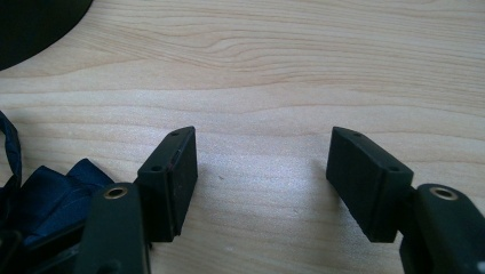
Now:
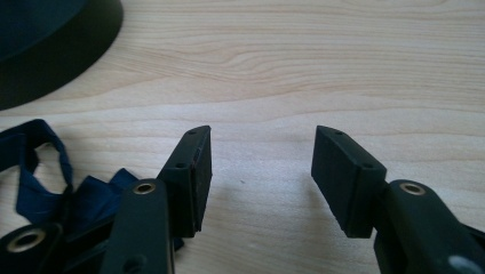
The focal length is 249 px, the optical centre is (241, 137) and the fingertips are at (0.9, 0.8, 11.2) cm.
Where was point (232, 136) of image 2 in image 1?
[212, 127]
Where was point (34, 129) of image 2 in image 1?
out of view
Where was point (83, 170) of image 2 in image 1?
[38, 159]
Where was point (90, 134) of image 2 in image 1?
[50, 118]
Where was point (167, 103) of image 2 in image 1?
[141, 88]
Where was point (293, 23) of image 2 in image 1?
[282, 11]
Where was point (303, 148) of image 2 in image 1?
[288, 144]
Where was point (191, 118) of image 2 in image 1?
[167, 105]
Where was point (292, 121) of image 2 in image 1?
[277, 114]
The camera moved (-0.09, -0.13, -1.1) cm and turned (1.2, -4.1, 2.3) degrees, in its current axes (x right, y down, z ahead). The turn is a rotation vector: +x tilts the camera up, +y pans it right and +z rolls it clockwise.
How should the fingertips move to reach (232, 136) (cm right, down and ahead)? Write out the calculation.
Match in image 1: (212, 127)
Lens distortion: small
With the camera's turn undone = (212, 127) rotated by (-1.2, 4.1, -2.3) degrees = (230, 133)
Parallax in y = 133 - 136 = -3 px, too small to triangulate
Depth: about 13.1 cm
Right of the camera = (x - centre x) * depth / focal length = (232 - 241) * 13.1 / 249 = -0.5 cm
Down from the camera = (y - centre y) * depth / focal length = (136 - 137) * 13.1 / 249 = -0.1 cm
From the fingertips = (right, down, depth) - fingertips = (-0.5, -0.1, 13.1) - (0.9, 0.8, 11.2) = (-1.4, -0.9, 1.9) cm
If I closed now, would that point be between the fingertips? no
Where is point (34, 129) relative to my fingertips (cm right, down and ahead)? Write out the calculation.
Match in image 1: out of view, so can't triangulate
Depth: about 12.4 cm
Right of the camera = (x - centre x) * depth / focal length = (34 - 241) * 12.4 / 249 = -10.3 cm
Down from the camera = (y - centre y) * depth / focal length = (129 - 137) * 12.4 / 249 = -0.4 cm
From the fingertips = (right, down, depth) - fingertips = (-10.3, -0.4, 12.4) - (0.9, 0.8, 11.2) = (-11.2, -1.2, 1.2) cm
If I closed now, would that point be between the fingertips? no
